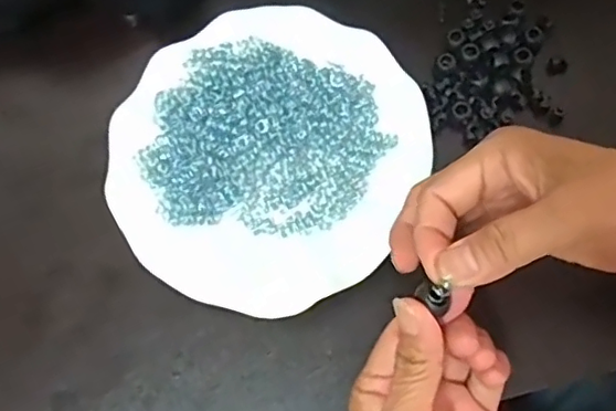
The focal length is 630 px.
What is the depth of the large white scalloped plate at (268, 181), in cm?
38.4
